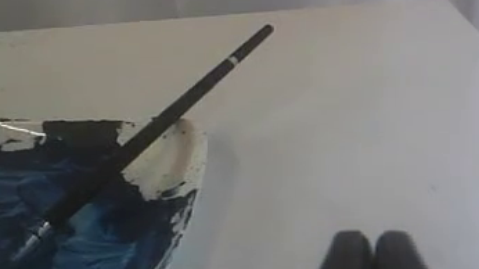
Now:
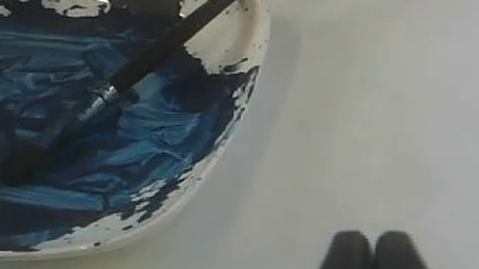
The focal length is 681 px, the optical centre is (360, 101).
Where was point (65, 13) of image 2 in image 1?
[0, 148]
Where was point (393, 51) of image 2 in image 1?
[329, 164]
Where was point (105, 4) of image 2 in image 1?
[41, 137]
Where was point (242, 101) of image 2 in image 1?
[180, 227]
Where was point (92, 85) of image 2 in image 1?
[26, 221]
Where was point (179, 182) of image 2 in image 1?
out of view
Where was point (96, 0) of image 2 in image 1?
[30, 134]
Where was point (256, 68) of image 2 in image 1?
[194, 191]
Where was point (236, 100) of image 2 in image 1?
[173, 226]
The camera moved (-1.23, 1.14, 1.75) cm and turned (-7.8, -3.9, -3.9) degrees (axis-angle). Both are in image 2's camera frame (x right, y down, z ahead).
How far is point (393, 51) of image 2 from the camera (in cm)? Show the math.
Same point in image 1: (329, 164)
Lens distortion: small
With the camera's turn undone = (329, 164) rotated by (7.8, 3.9, 3.9) degrees = (374, 70)
Shift in x = 374 − 393 = -19 px
Pixels from centre = 374 − 360 = 14 px
Depth = (focal length × move right − pixels from centre × move ahead) ÷ shift = (681 × (-1.23) − 14 × 1.75) ÷ (-19) = (-837.63 − 24.5) ÷ (-19) = -862.13 ÷ (-19) = 45.4 cm
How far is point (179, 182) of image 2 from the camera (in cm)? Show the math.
Same point in image 1: out of view, so can't triangulate
Estimated depth ≈ 34.0 cm
